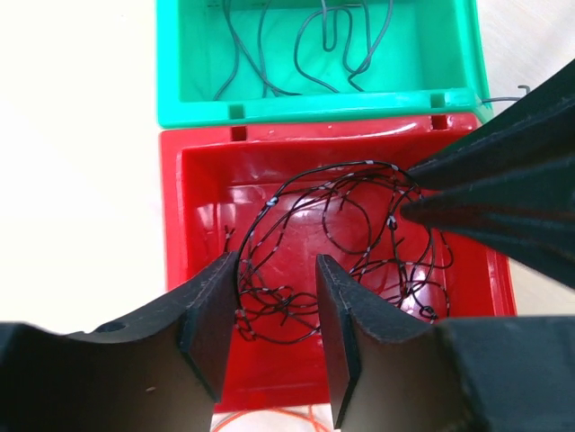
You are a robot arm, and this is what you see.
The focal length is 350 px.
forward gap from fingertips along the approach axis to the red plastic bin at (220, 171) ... 0.06 m
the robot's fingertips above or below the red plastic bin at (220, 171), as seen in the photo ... below
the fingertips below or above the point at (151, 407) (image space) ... above
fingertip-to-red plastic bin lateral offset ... left: 0.03 m
